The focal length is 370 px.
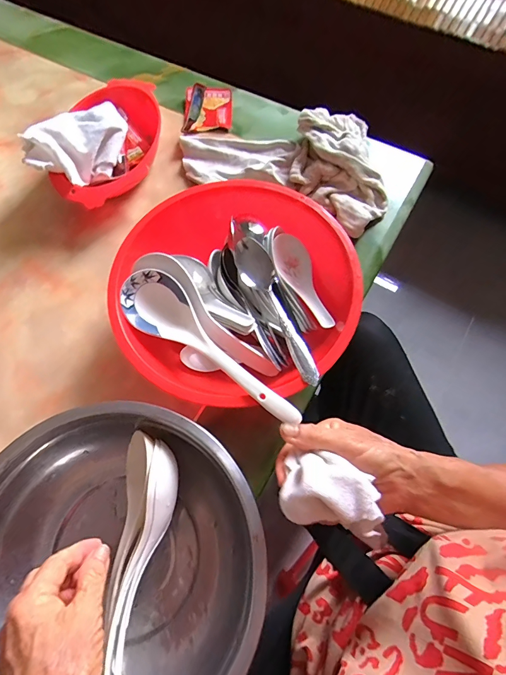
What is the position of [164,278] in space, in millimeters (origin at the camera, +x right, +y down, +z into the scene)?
(-90, -61, 378)

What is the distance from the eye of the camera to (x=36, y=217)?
503 mm

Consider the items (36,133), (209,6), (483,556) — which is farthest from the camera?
(209,6)

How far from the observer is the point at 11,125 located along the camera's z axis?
0.572 m

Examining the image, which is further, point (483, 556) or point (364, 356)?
point (364, 356)

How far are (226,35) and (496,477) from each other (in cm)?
117.4

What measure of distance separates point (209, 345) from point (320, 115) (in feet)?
1.182

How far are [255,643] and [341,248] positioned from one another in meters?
0.350

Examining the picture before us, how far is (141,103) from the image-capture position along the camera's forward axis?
520 millimetres

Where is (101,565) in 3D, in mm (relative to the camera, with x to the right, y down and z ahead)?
(-116, 175, 283)

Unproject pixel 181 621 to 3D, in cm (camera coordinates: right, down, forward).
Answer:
(-6.5, 25.6, 33.3)

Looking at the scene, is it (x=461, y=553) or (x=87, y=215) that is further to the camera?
(x=87, y=215)

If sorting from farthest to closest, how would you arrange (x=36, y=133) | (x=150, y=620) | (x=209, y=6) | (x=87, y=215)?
(x=209, y=6) > (x=87, y=215) > (x=36, y=133) > (x=150, y=620)

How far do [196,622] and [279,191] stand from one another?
0.428 meters

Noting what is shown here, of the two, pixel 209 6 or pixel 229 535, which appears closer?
pixel 229 535

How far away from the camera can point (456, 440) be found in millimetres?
1052

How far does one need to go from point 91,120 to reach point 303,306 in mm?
377

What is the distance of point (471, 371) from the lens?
0.972 metres

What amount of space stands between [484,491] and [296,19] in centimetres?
101.0

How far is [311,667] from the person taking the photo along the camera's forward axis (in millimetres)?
351

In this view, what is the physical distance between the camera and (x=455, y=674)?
0.703ft

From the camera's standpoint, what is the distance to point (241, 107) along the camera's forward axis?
1.838 feet

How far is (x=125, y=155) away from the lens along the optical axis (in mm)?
501
